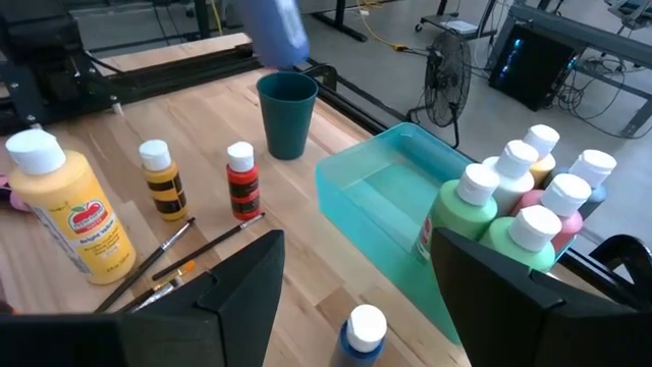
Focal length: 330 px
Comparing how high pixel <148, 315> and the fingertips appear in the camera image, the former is lower.
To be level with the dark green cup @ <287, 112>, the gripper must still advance 33.7 centimeters.
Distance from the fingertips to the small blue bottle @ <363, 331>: 14.4 centimeters.
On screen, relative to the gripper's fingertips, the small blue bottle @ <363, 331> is lower.
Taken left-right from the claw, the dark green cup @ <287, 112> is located 7.0 centimeters left.
